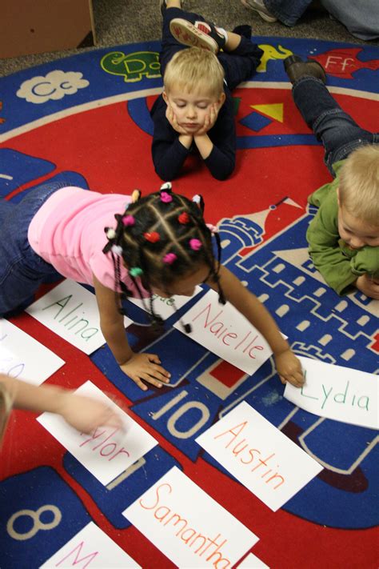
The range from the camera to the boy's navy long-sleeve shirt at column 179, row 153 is 2.08 m.
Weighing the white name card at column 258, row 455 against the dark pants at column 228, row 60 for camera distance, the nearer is the white name card.
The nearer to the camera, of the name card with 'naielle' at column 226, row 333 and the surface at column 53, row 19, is the name card with 'naielle' at column 226, row 333.
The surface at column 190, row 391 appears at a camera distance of 1.72 m.
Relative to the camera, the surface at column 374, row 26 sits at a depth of 2.54 m.
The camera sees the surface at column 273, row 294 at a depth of 1.87 m.
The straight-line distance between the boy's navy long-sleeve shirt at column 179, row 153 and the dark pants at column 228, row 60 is 0.41 m.
